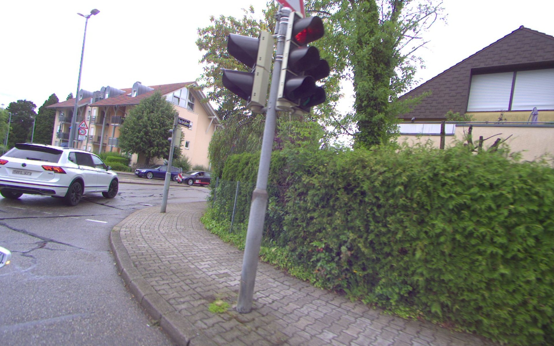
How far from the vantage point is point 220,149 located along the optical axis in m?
11.1

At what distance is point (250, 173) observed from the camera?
6.89m

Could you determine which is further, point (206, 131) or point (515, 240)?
point (206, 131)

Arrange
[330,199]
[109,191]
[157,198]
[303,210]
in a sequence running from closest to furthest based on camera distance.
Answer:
1. [330,199]
2. [303,210]
3. [109,191]
4. [157,198]

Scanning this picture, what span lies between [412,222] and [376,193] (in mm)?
533

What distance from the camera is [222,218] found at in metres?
7.43

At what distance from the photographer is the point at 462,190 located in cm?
317

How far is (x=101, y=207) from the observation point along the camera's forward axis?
9.32 meters

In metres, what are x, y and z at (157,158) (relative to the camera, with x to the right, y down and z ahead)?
(-15.88, -2.85, 37.47)

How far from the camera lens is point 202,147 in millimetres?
44058

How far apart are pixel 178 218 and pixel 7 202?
4607 millimetres

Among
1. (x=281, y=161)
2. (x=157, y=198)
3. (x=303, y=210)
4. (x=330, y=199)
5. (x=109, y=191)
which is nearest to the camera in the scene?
(x=330, y=199)

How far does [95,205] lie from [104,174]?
1.56 metres

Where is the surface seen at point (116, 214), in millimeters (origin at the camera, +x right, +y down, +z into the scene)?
(-4779, 949, 8410)

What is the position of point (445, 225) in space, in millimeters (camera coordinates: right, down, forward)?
(1859, 480, 3172)

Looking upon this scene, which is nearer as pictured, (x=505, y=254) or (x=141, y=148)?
(x=505, y=254)

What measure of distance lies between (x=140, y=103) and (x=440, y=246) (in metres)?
36.3

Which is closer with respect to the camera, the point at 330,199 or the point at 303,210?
the point at 330,199

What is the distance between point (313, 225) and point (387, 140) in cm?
334

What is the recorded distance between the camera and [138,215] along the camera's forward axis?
27.7 ft

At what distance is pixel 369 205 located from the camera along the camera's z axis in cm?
375

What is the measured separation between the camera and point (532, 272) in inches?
111

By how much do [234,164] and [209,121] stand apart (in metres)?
38.9
